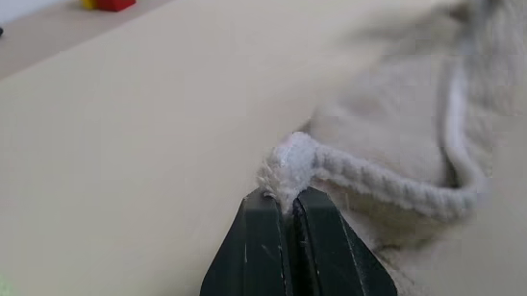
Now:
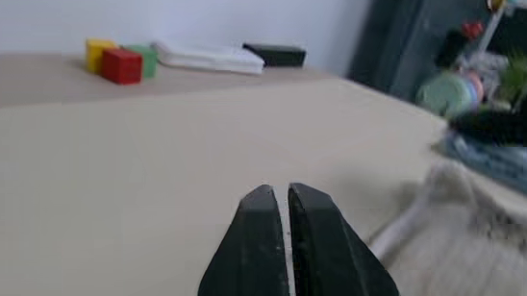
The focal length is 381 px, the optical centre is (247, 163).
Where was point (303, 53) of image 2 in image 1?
out of view
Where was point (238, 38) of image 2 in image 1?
out of view
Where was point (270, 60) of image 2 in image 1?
out of view
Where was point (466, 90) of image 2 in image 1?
out of view
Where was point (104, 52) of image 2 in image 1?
out of view
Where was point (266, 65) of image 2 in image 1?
out of view
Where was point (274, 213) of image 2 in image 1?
on the gripper
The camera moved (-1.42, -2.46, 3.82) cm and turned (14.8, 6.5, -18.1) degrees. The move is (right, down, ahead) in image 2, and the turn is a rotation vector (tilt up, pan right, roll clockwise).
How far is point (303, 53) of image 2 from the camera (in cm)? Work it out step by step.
Same point in image 1: out of view, so can't triangulate
Estimated depth ≈ 85.3 cm
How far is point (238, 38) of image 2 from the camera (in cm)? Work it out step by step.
Same point in image 1: out of view, so can't triangulate
Estimated depth ≈ 85.0 cm
